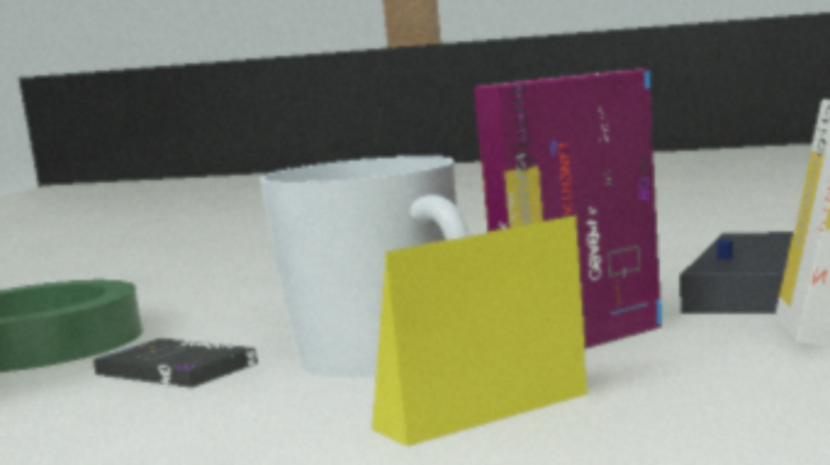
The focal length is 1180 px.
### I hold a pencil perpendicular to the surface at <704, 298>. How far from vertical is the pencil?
90 degrees

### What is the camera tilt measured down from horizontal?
9 degrees

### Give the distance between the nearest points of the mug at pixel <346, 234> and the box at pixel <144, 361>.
0.019 m

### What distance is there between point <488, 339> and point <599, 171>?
0.121 m

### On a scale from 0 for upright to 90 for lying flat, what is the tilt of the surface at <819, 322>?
0 degrees

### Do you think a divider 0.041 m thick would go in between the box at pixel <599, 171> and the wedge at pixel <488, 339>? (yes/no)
no

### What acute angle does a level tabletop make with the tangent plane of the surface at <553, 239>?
90 degrees

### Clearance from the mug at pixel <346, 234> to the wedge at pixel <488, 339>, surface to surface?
0.037 m

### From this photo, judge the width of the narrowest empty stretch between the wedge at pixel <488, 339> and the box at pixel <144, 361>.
0.116 m

